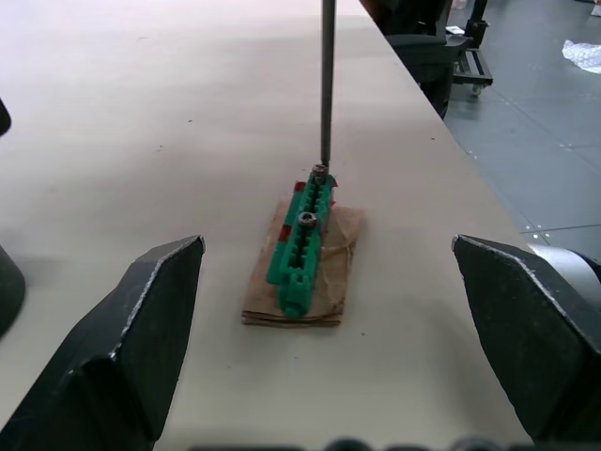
### What's the distance from my viewpoint to the surface at <175, 85>?
It's 8.6 inches away.

### Distance of the surface at <312, 293> from the lens?
The depth is 3.9 inches.

### The surface at <116, 251> — depth?
4.8 inches from the camera.

### Can you tell how far the surface at <203, 405> is from the camera?
It's 3.3 inches away.

### What depth would a depth sensor at the camera report for the surface at <320, 417>?
The depth is 3.3 inches.

### Could you estimate how far the surface at <162, 65> is from the camera?
It's roughly 9.7 inches from the lens.

### I'd like the distance from the camera to the surface at <225, 88>.
Looks like 8.4 inches.

